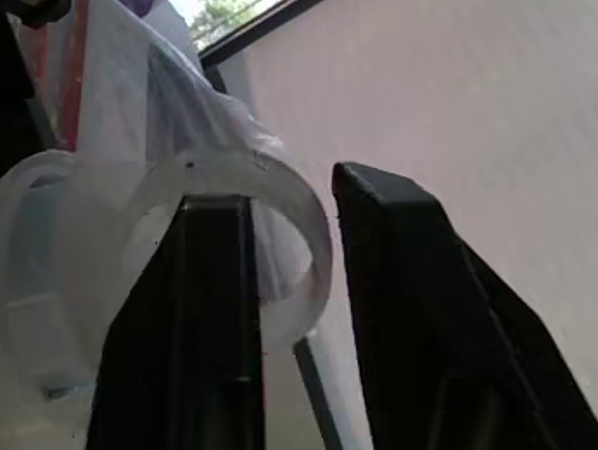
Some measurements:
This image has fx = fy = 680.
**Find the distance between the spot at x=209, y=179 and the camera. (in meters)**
0.103

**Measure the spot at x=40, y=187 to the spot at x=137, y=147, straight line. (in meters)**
0.322

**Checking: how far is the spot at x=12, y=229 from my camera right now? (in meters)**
0.111

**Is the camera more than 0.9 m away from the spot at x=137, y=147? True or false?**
False

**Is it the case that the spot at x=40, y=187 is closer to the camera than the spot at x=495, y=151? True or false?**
True

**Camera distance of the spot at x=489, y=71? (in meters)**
0.825

